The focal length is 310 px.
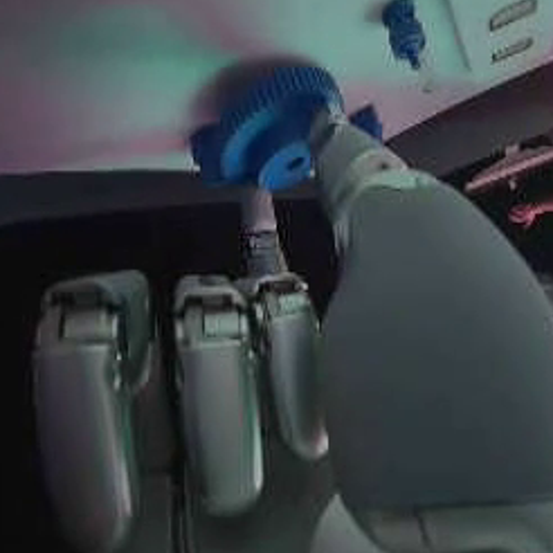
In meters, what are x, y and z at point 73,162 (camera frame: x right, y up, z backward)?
(-0.102, 0.041, -0.129)

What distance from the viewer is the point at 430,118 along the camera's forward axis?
213 millimetres

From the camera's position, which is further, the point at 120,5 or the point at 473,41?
the point at 473,41

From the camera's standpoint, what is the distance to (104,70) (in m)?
0.085

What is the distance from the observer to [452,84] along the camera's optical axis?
157 millimetres

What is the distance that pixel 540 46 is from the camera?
107 millimetres

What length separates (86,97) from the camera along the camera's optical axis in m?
0.093

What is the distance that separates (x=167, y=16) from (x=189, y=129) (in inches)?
2.65

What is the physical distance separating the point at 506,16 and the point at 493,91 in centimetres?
12.3

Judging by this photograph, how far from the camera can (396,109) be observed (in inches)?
7.18

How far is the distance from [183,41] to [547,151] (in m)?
1.610

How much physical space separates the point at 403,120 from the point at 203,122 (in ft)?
0.506

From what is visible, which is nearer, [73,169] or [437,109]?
[73,169]

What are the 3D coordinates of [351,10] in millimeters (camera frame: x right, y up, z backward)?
(24, 77, -89)

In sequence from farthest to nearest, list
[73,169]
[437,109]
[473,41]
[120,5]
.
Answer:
[437,109] > [73,169] > [473,41] > [120,5]

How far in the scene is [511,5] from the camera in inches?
2.97

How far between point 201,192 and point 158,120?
4.41 inches

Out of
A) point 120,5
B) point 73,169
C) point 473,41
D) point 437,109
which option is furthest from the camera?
point 437,109

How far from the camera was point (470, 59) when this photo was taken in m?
0.116

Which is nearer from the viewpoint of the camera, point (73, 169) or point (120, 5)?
point (120, 5)

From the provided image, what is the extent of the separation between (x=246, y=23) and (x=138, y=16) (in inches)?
1.37

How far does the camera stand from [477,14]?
82 millimetres

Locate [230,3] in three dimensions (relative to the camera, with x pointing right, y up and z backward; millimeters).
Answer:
(-17, 65, -77)
